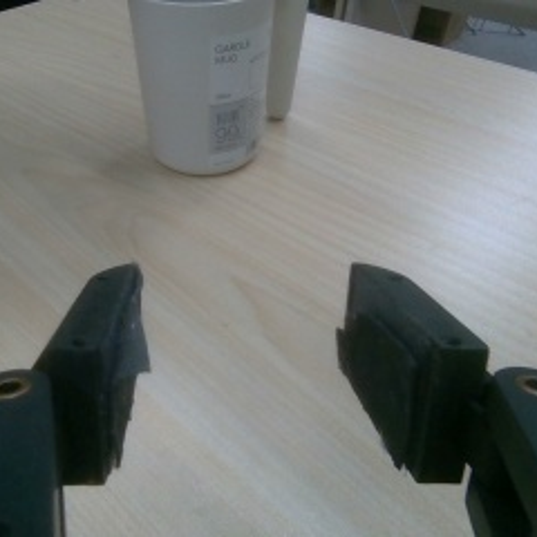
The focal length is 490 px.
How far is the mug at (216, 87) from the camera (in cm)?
26.3
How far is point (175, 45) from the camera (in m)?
0.232
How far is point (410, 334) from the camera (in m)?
0.077
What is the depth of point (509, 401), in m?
0.063
